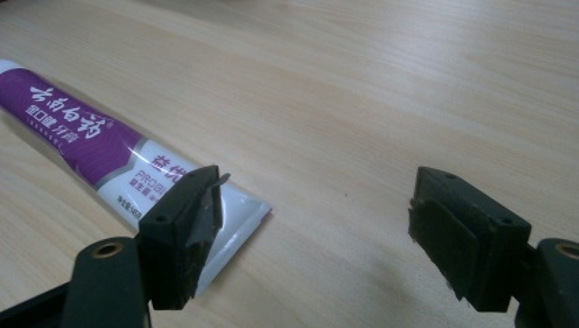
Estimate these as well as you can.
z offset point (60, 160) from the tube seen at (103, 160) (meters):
0.026
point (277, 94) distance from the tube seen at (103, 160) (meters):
0.102
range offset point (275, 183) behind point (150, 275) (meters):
0.086
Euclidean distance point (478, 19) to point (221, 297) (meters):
0.240
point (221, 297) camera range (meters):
0.124
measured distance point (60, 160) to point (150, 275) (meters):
0.145
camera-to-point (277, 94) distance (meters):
0.185
